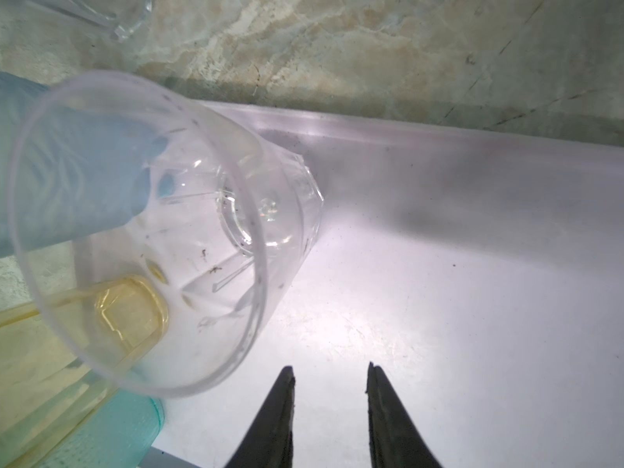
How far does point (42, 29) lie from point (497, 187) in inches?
11.39

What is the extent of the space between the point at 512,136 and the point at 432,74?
46 millimetres

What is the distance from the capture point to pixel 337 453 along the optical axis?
18.2cm

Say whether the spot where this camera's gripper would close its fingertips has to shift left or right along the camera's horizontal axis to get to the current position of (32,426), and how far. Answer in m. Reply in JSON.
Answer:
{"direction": "left", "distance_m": 0.131}

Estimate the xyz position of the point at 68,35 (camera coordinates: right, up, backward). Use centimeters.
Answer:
(-15.5, 11.8, -17.7)

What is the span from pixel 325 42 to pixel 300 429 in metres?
0.226

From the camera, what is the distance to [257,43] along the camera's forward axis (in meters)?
0.143

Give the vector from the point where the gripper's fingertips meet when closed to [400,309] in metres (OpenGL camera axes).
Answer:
(0.045, 0.009, -0.053)

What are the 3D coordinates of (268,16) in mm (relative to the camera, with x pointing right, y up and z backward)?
(-23, 106, -138)

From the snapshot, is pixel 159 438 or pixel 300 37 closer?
pixel 300 37

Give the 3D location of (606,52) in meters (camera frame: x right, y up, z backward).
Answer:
(0.123, 0.071, -0.101)

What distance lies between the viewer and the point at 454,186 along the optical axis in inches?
4.96

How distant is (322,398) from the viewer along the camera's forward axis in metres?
0.176

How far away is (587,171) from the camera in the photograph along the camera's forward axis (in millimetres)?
109

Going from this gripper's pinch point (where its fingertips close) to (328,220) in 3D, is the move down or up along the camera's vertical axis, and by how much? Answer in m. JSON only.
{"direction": "up", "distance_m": 0.056}

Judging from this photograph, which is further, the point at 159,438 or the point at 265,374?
the point at 159,438

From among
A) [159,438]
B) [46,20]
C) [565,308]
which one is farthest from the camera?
[159,438]

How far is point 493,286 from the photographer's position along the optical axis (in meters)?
0.130

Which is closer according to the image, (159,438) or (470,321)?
(470,321)

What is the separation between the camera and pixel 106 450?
18.1 cm

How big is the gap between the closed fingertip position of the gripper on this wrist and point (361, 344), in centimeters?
7.0

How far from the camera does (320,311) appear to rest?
0.162 meters

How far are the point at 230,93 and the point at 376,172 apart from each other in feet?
0.306

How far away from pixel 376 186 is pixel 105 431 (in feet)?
0.746

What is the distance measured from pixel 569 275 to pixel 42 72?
0.335 metres

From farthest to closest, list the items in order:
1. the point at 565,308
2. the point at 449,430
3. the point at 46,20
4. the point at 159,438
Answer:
the point at 159,438 > the point at 46,20 > the point at 449,430 > the point at 565,308

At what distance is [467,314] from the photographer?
0.450 ft
